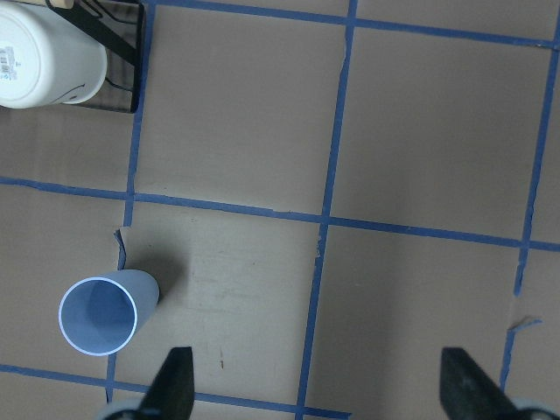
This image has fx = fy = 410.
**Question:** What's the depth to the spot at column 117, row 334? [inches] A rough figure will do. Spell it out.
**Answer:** Eighteen inches

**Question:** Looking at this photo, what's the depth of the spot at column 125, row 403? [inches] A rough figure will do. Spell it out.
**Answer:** Twenty inches

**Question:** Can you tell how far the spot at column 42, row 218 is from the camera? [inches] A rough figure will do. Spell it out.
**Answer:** Twenty inches

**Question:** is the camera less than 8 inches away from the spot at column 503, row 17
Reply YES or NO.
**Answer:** NO

